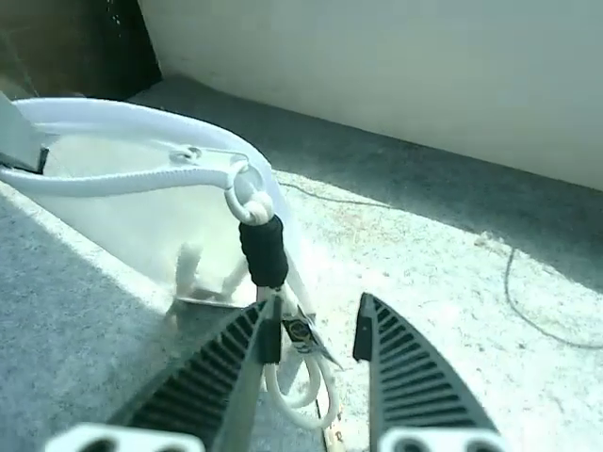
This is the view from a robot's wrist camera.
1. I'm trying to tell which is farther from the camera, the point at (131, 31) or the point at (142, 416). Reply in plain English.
That's the point at (131, 31).
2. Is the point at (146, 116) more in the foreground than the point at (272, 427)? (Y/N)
Y
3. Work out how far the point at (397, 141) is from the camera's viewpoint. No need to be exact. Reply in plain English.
51 centimetres.
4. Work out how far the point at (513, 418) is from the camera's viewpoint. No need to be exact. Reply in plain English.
It's roughly 26 centimetres from the lens.
